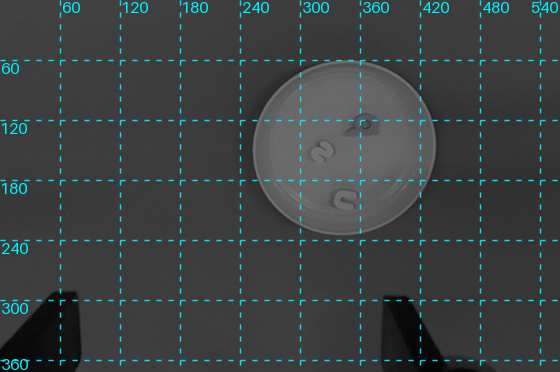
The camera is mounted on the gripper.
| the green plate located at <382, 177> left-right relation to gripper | right |
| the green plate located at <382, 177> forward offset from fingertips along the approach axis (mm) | 420 |
